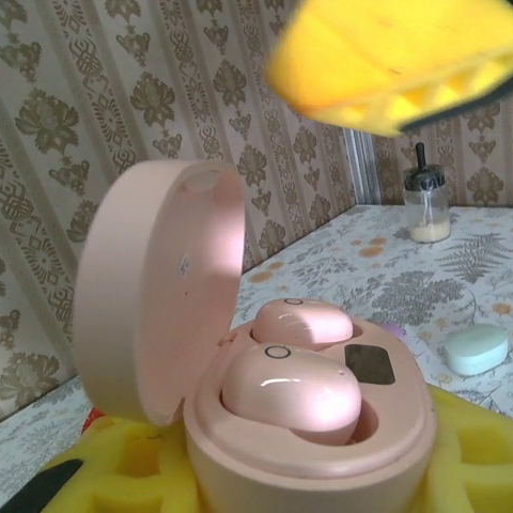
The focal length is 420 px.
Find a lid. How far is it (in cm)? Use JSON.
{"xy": [130, 278], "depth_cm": 4.6}
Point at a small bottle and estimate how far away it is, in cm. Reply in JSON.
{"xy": [425, 195], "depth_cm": 62.2}
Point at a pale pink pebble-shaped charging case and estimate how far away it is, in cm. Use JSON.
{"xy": [136, 315], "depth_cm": 4.6}
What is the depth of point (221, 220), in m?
0.086
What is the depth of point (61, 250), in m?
0.507
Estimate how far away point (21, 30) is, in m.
0.456
